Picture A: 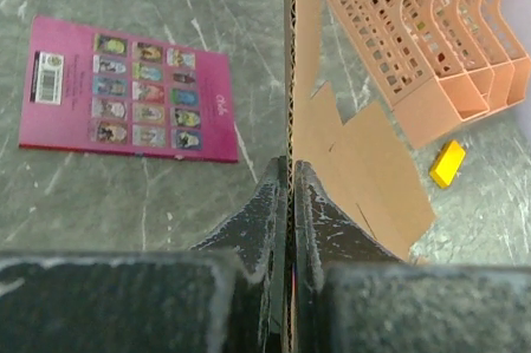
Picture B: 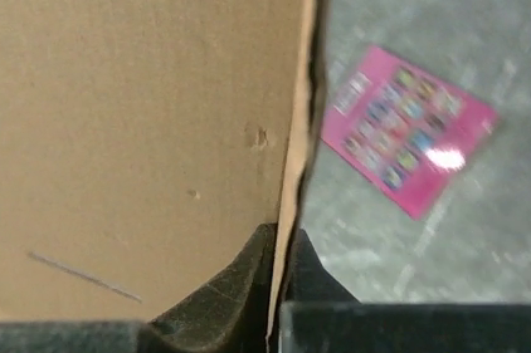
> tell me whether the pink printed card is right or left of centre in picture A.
Left.
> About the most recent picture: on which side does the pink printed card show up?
Right.
